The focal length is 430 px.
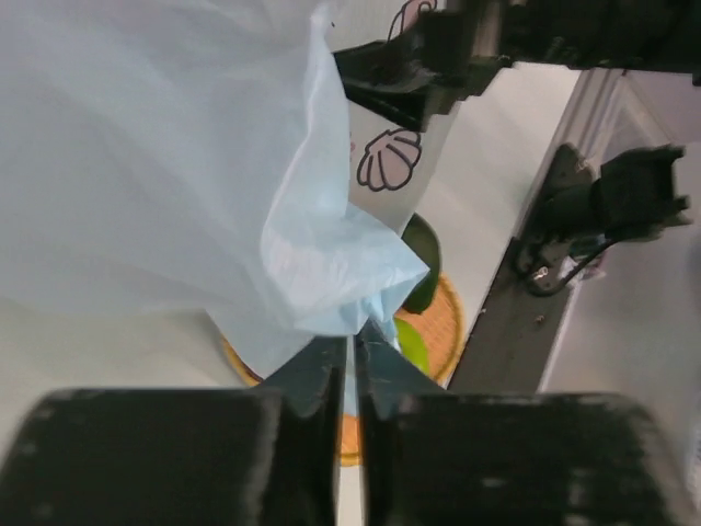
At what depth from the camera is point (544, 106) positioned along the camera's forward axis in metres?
0.550

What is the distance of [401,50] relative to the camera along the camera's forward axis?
0.512 feet

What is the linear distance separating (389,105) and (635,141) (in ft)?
1.964

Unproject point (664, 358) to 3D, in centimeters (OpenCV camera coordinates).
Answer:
(45.9, 13.7, 62.8)

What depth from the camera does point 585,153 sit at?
57.5 centimetres

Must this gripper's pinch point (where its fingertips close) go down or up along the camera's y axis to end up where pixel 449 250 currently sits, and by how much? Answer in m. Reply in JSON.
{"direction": "up", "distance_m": 0.034}

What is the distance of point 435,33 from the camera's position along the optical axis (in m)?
0.135

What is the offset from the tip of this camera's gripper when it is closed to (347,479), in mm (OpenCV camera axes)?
(0, 40, -33)

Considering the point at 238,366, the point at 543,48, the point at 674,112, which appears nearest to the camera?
the point at 543,48

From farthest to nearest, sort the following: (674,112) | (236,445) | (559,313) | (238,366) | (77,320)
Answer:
(674,112)
(559,313)
(238,366)
(77,320)
(236,445)

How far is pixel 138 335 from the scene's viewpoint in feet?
0.980

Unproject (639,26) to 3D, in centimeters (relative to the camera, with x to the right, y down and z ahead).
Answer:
(10.2, -8.6, 15.2)

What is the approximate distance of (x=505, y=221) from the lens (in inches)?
19.39

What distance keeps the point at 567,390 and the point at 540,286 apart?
0.442ft

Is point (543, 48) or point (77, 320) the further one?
point (77, 320)

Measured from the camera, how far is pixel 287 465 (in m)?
0.041

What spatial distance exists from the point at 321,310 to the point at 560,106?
576 mm

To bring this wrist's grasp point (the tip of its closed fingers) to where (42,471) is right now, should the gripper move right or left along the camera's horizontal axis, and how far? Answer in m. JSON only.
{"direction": "left", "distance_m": 0.021}

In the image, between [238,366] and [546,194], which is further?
[546,194]

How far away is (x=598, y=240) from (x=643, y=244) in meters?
0.197

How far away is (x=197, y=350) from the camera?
31.7 centimetres

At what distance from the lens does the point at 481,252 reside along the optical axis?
469mm

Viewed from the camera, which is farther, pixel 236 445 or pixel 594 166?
pixel 594 166

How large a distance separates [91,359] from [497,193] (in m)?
0.425

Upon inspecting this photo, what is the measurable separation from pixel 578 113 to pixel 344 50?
512 mm

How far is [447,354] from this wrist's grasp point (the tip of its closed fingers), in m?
0.283

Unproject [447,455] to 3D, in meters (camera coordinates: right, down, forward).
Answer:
(0.007, 0.014, 0.032)
